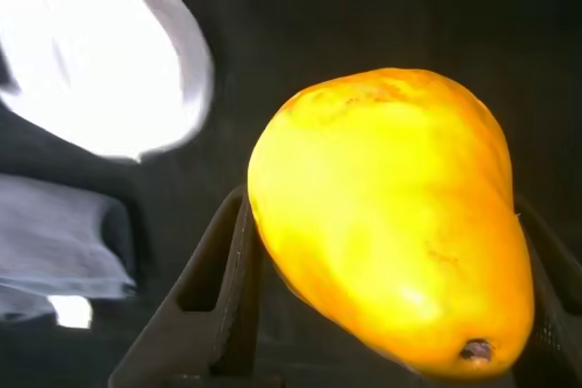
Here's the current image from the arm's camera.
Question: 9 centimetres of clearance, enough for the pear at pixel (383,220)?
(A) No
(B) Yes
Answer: B

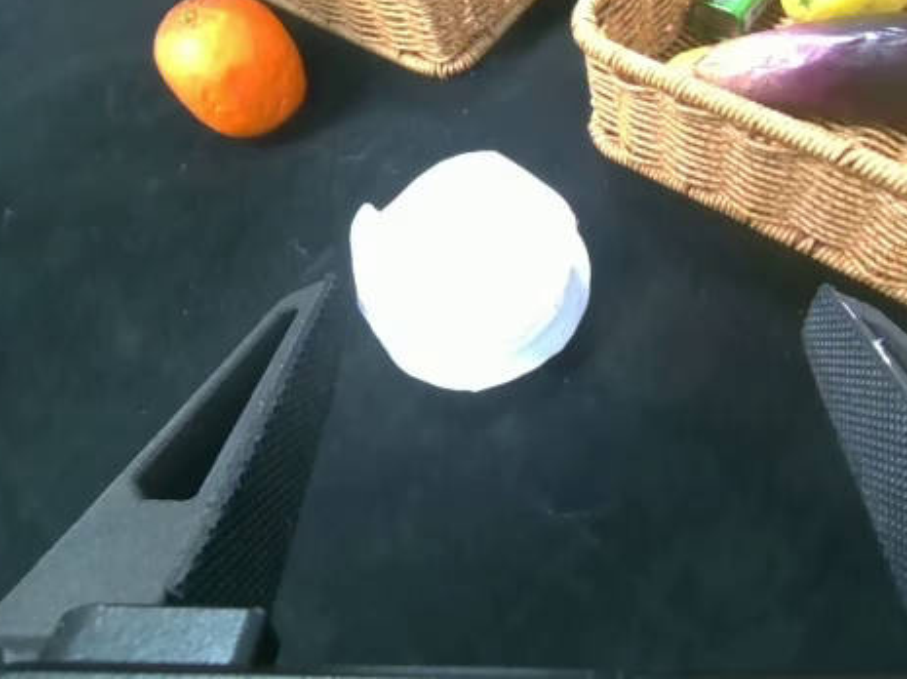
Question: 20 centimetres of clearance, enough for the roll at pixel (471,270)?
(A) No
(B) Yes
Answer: B

